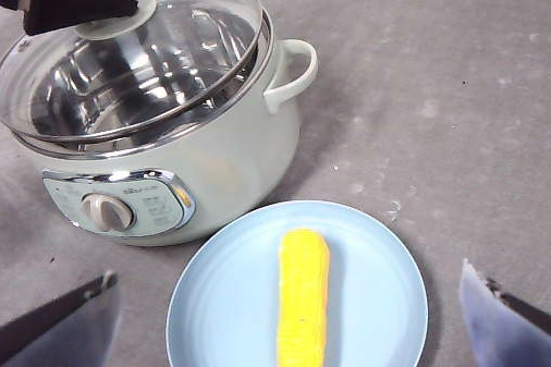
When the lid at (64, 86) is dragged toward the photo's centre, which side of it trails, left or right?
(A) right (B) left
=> B
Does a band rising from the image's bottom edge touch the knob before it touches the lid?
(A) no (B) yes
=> B
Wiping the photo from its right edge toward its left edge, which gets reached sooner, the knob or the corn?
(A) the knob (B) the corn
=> B
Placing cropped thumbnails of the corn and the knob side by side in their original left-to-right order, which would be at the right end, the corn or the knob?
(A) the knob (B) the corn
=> B
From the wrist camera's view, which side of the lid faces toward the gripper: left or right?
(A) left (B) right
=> B
